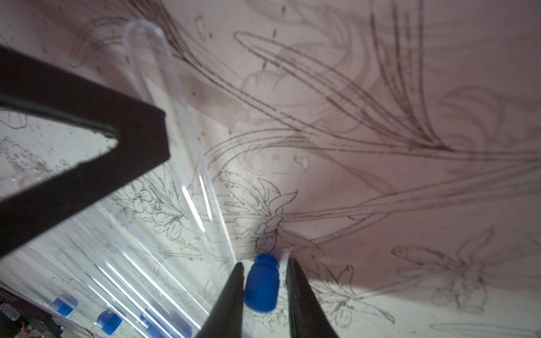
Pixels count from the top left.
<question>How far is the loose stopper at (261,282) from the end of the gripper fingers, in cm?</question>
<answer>1.6 cm</answer>
